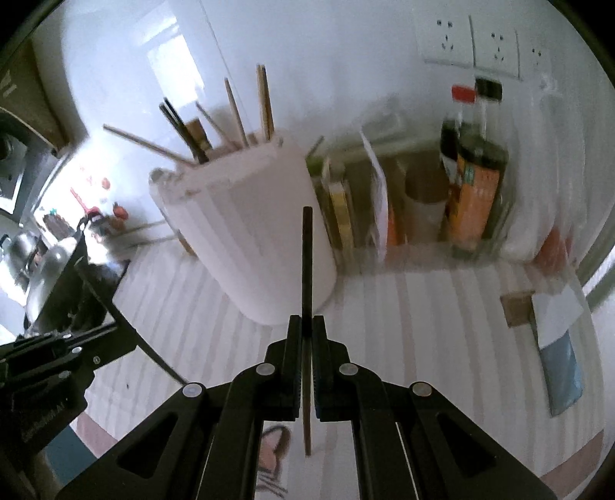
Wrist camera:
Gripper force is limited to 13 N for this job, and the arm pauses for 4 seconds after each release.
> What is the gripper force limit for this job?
The gripper force limit is 13 N.
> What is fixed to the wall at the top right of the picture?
Electrical outlets are fixed to the wall there.
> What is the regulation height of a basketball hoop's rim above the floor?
10 feet (about 3.05 metres)
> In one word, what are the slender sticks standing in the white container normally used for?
Eating
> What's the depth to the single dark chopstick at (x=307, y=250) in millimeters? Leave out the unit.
123
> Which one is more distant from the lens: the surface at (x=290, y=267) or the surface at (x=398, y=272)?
surface at (x=398, y=272)
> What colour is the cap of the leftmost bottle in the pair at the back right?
The cap is red.
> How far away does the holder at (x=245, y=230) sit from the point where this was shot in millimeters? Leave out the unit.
176
